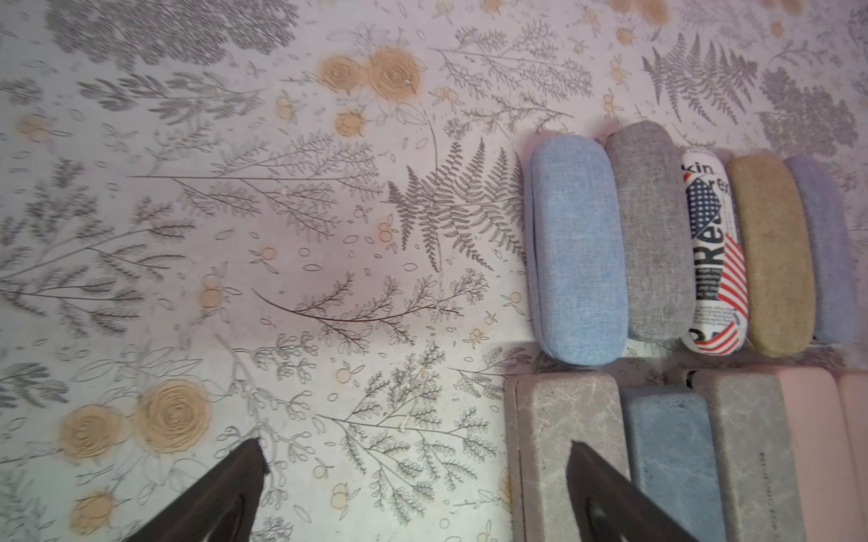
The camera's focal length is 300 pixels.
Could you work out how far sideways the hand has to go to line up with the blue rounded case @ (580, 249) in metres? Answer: right: 0.106
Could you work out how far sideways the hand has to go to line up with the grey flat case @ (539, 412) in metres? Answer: right: 0.071
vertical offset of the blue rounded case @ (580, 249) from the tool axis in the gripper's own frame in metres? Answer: up: 0.013
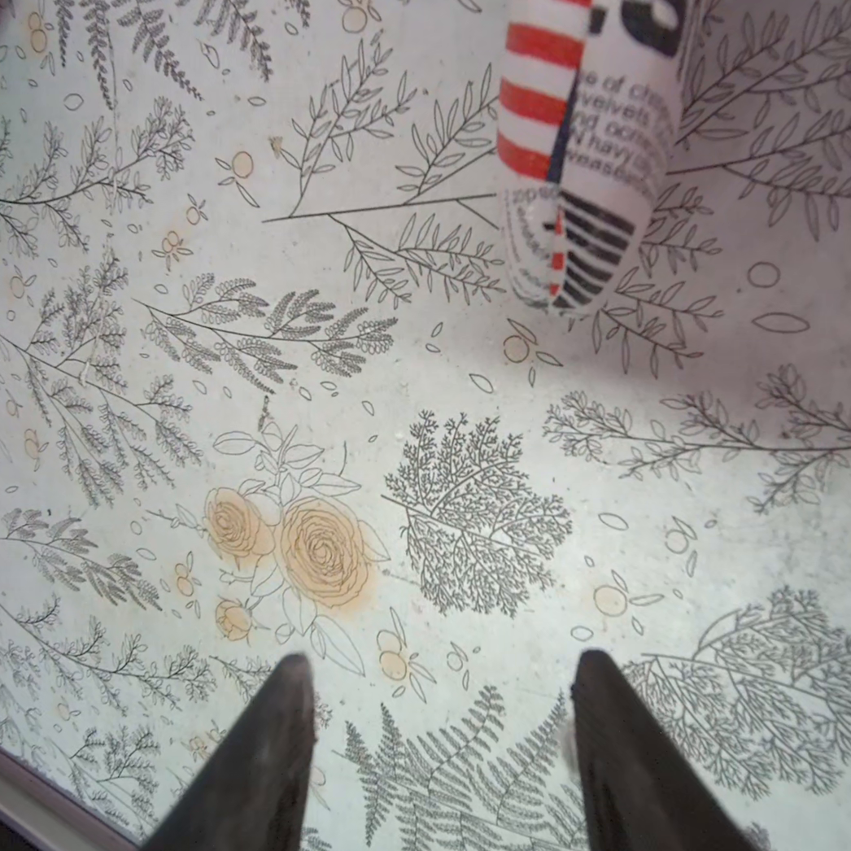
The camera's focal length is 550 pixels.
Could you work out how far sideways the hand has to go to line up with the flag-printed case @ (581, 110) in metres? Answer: right: 0.023
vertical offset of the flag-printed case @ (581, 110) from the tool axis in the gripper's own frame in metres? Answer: up: 0.085
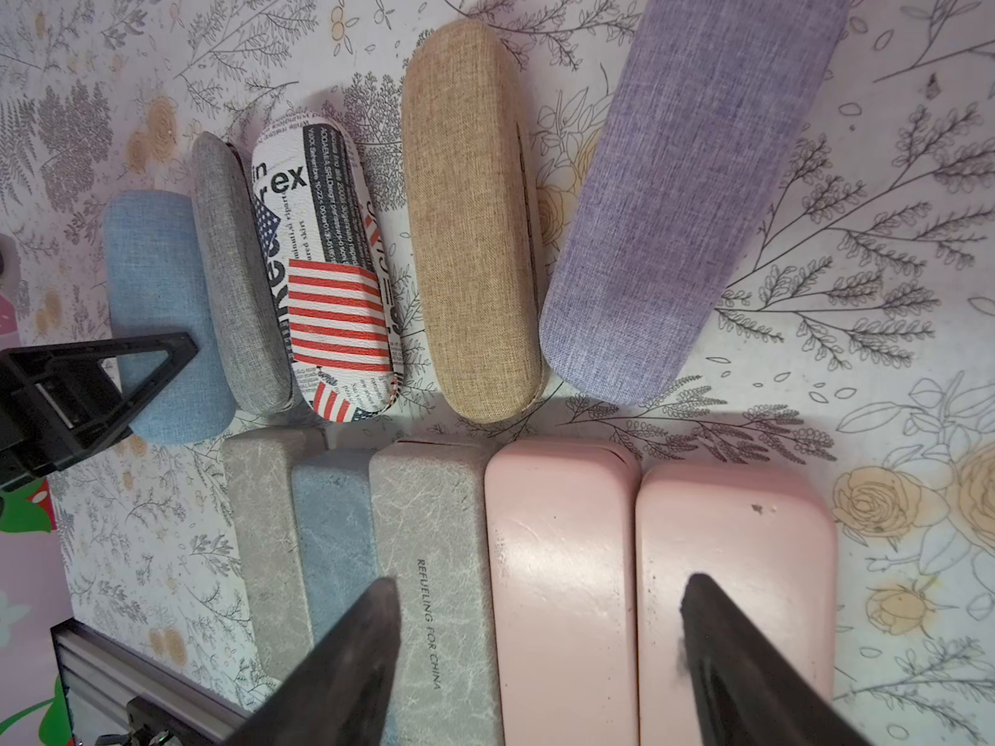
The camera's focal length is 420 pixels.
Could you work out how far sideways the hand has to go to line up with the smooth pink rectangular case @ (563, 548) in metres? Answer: right: 0.010
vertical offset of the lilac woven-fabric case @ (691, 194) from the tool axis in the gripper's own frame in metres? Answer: up: 0.073
